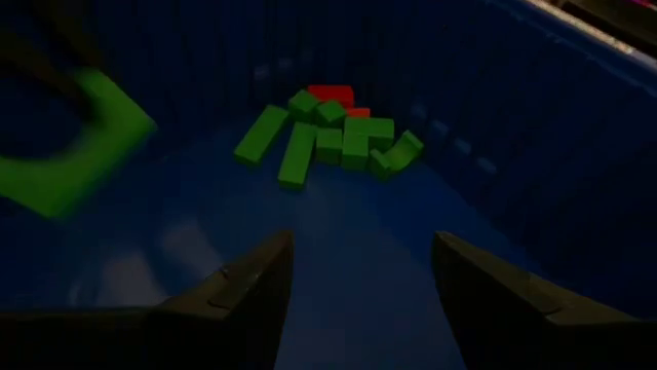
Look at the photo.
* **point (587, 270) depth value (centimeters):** 30.4
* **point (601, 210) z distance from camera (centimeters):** 27.1
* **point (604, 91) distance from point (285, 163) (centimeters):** 28.6
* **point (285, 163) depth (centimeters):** 37.7
